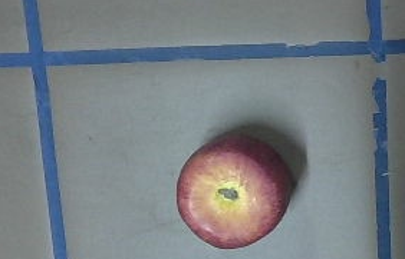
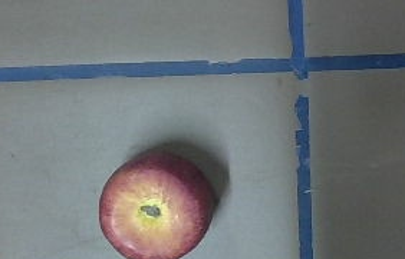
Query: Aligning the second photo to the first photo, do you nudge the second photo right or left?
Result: right
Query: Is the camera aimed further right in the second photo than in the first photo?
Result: yes
